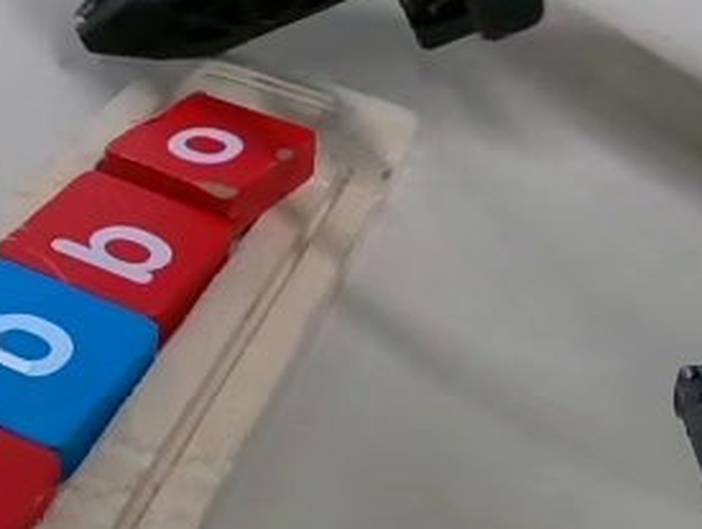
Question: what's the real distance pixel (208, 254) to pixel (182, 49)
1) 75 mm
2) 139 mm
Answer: 1

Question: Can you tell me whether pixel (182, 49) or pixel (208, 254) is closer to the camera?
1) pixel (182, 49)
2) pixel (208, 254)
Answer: 2

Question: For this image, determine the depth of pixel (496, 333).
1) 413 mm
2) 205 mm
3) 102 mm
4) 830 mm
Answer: 2

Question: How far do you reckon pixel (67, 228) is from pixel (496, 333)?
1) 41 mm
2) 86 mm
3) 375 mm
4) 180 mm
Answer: 2

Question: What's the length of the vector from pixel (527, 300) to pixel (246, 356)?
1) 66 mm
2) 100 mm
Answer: 1

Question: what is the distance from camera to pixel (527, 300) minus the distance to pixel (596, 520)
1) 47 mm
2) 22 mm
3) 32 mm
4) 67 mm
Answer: 1

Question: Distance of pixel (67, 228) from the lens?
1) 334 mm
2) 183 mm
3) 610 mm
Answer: 2

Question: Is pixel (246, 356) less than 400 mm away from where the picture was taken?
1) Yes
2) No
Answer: 1

